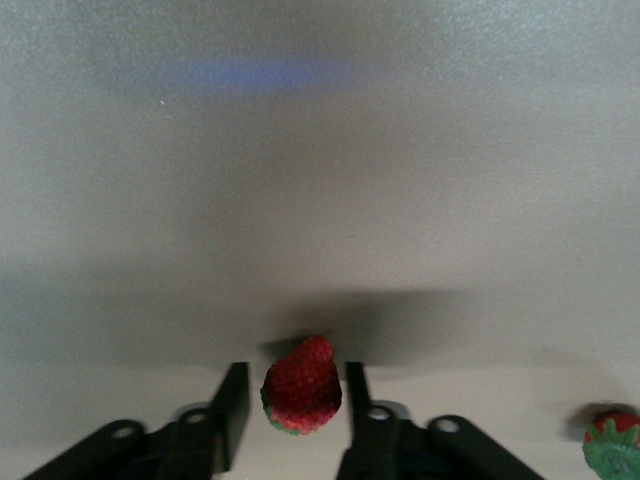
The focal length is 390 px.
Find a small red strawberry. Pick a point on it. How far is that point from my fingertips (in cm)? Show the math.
Where the fingertips would meet: pixel (297, 382), depth ≈ 16.4 cm
Small red strawberry: pixel (301, 386), depth ≈ 14.3 cm
Ahead = object depth − fingertip depth = 14.3 − 16.4 = -2.1 cm
Right of the fingertips ≈ 0.3 cm
Down from the fingertips ≈ -0.6 cm
Total distance = √(ahead² + right² + down²) = √((-2.1)² + 0.3² + (-0.6)²) = 2.2 cm
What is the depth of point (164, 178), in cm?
12.2
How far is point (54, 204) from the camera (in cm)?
12.9
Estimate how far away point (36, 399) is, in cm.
19.1
